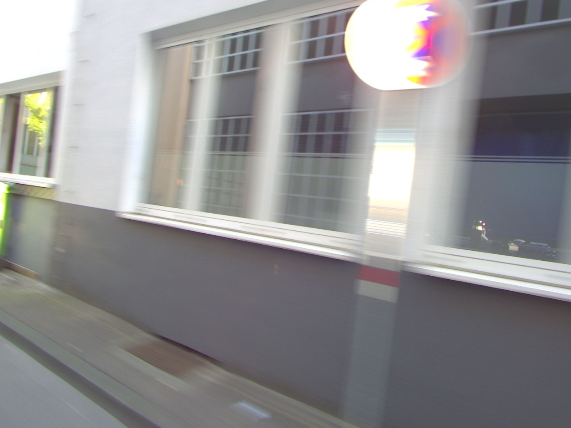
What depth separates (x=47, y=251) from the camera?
501 cm

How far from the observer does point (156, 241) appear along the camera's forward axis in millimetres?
3709

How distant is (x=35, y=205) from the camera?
5.27 m

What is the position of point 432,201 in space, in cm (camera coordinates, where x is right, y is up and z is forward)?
(99, 8, 238)

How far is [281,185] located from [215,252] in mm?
862

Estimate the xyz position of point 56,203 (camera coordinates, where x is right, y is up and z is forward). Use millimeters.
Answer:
(-3178, 136, 4901)

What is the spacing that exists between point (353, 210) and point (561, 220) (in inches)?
50.6

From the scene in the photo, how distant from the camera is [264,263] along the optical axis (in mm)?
2967

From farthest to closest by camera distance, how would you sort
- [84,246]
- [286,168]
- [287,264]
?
[84,246]
[286,168]
[287,264]

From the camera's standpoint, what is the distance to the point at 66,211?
4698 millimetres

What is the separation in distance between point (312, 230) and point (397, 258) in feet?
2.55

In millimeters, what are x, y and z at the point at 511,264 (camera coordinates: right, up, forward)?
(1410, -301, 2184)

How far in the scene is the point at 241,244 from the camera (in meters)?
3.12

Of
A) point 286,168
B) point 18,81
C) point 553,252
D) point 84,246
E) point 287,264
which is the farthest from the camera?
point 18,81

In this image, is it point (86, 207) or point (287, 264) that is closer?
point (287, 264)

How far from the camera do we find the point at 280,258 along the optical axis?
9.50 ft

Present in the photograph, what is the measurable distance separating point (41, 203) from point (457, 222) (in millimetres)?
5506

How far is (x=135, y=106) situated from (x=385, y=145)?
299 cm

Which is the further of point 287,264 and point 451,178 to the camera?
point 287,264

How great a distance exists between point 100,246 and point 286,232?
251 centimetres

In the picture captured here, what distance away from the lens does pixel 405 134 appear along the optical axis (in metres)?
2.43

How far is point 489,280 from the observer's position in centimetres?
220

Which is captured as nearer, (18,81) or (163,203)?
(163,203)
